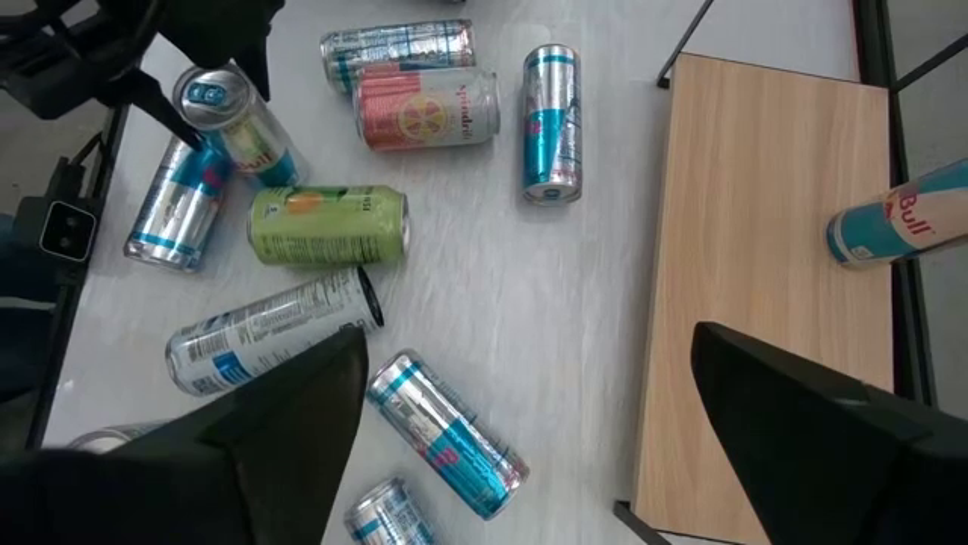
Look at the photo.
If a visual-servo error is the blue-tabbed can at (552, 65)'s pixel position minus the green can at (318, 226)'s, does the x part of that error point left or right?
Right

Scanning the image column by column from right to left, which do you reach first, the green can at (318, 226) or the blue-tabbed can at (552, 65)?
The blue-tabbed can

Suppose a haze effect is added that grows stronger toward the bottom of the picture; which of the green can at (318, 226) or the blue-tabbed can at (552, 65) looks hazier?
The green can

